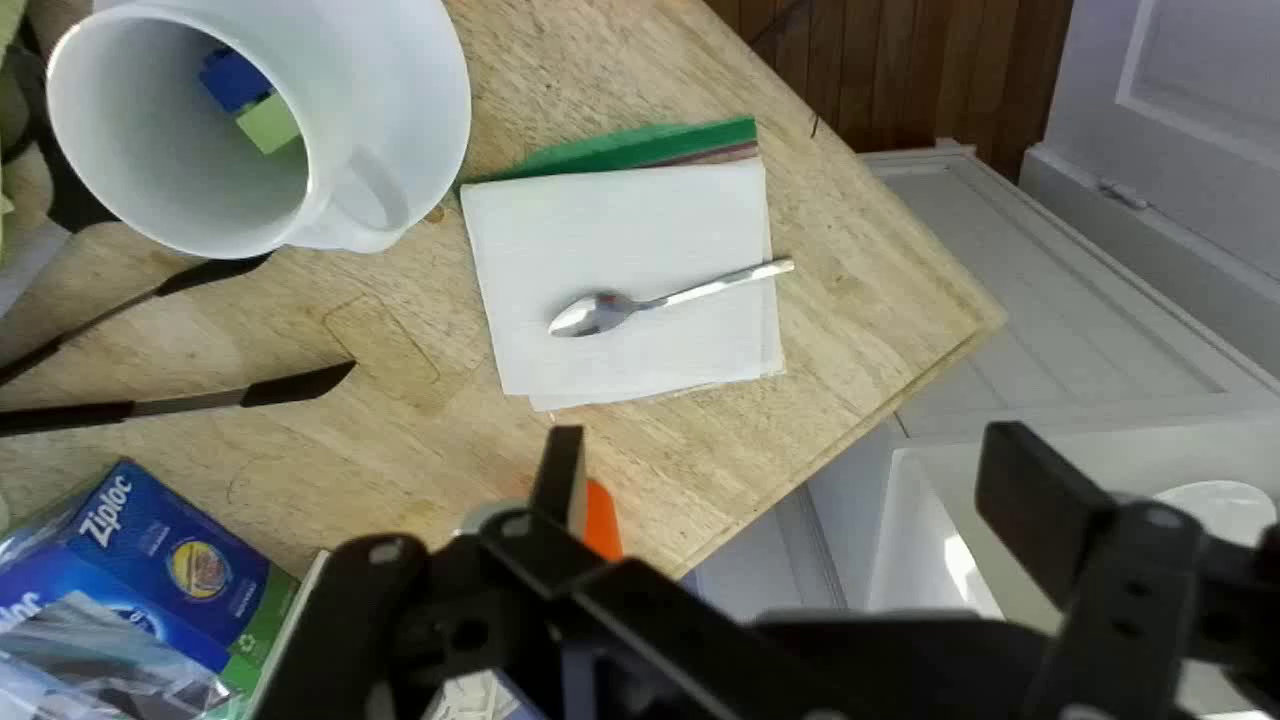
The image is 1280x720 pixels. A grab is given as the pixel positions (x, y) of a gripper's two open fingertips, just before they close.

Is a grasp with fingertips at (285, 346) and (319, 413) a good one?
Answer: Yes

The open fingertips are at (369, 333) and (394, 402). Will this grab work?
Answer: No

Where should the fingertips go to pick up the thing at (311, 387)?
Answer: [[277, 348], [306, 416]]

